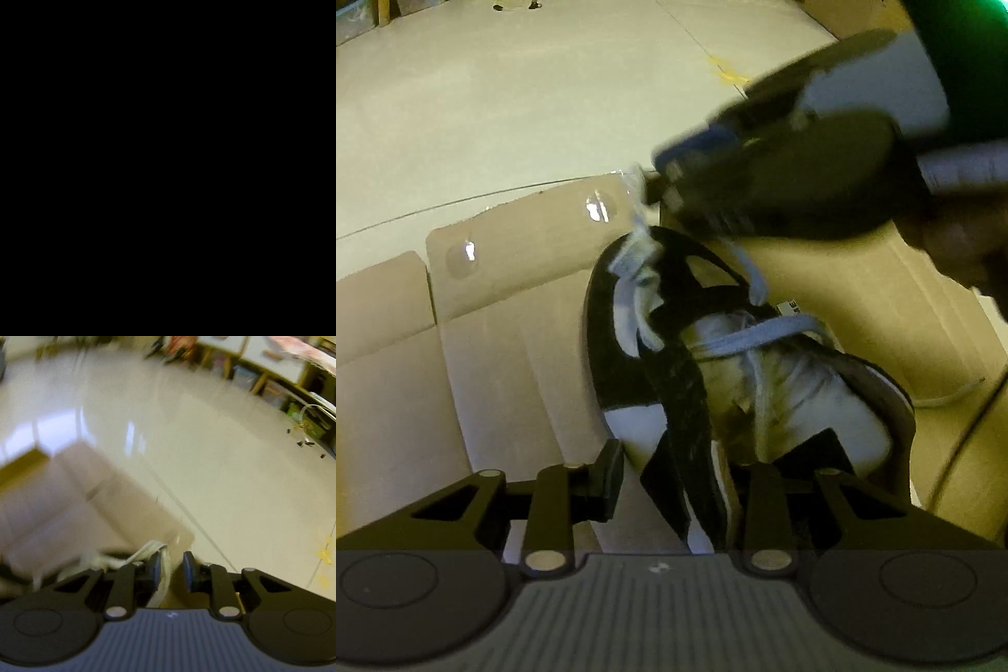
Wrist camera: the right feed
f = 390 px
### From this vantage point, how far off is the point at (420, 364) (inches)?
7.9 inches.

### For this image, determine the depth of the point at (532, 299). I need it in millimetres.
230 millimetres.

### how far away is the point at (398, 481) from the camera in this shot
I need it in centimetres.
16.8 centimetres.

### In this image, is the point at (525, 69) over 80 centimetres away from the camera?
Nope.

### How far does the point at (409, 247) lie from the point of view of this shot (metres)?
0.245 metres.

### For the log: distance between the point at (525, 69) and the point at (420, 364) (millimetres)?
408 millimetres.

